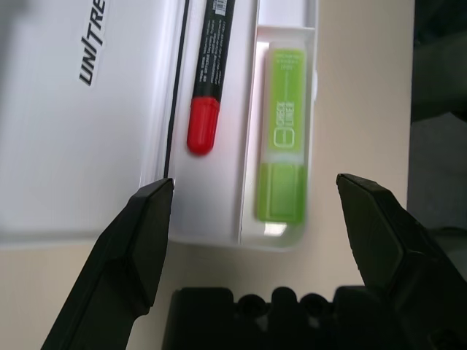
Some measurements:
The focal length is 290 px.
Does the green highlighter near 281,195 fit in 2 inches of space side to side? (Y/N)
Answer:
Y
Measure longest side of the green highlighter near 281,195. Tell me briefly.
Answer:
around 4.3 inches
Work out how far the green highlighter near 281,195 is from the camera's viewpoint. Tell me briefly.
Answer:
Close to 6.3 inches.
